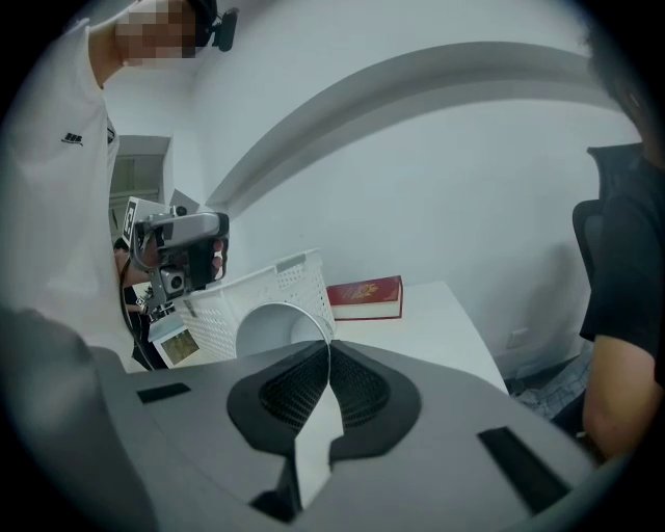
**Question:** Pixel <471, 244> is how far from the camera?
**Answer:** 43.6 cm

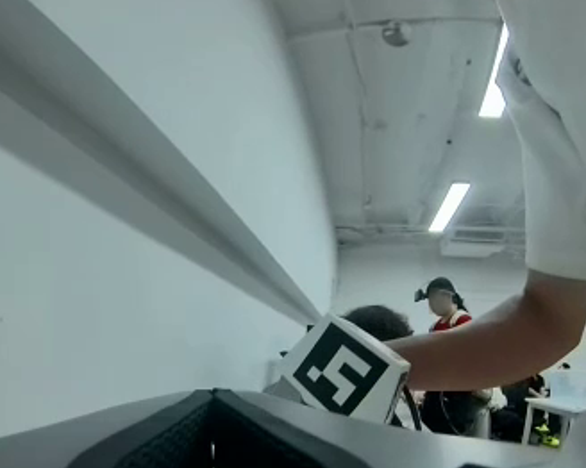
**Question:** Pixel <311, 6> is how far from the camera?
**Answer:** 156.7 cm

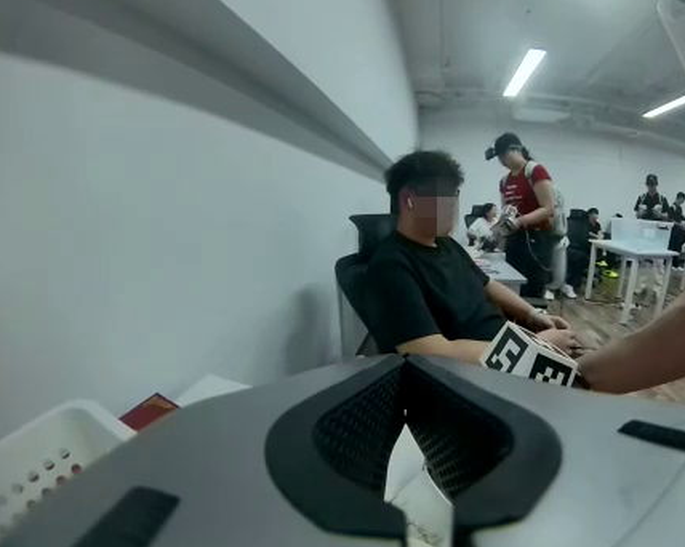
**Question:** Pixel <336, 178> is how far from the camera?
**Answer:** 124.5 cm

